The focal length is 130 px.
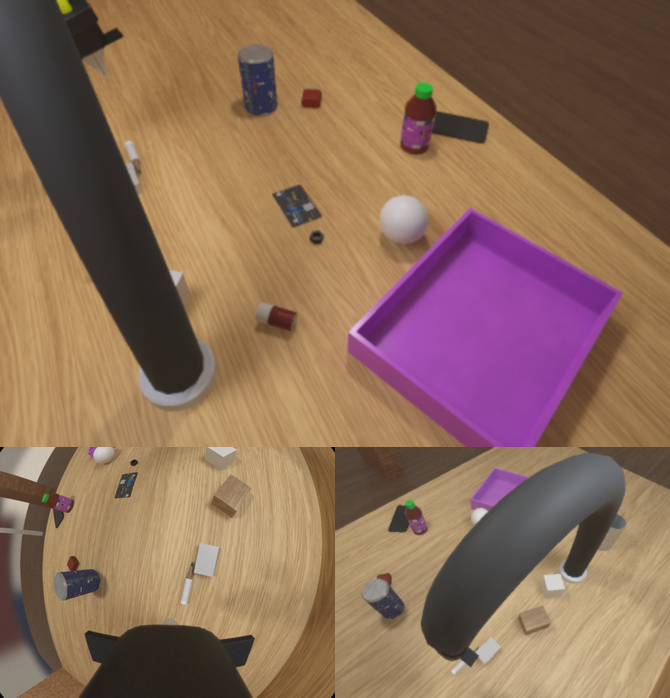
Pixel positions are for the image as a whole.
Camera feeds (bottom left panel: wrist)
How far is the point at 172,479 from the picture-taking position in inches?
10.14

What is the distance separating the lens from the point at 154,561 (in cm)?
28.5

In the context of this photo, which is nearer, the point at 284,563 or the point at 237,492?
the point at 237,492

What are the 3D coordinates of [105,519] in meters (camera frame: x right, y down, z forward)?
(-0.175, -0.147, 0.309)

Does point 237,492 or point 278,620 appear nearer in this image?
point 237,492

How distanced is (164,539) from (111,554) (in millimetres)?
148

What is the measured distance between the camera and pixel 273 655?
0.744 ft

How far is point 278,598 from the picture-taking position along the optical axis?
221 millimetres

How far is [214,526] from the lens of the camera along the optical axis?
0.248 m

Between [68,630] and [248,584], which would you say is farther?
[68,630]

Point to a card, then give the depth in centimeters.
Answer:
[126,485], 28.5 centimeters

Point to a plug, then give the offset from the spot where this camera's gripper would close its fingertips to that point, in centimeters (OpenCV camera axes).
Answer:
(72, 564), offset (-29.8, -7.4, 20.9)

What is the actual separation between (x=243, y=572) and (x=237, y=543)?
6.4cm

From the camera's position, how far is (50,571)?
0.404 meters

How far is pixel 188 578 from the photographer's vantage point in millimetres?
256

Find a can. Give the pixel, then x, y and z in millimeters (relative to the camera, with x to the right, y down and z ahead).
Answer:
[76,583], at (-206, 25, 238)

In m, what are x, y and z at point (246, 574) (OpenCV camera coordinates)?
(0.171, 0.004, 0.240)

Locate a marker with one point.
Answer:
[187,586]

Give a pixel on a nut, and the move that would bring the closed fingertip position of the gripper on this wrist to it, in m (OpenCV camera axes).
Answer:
(133, 463), offset (-0.100, -0.363, 0.152)

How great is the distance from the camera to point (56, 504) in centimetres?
27.4

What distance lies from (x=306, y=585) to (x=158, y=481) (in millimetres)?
481

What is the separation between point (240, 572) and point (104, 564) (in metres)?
0.336

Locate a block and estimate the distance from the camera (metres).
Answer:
(206,559), 0.238 metres
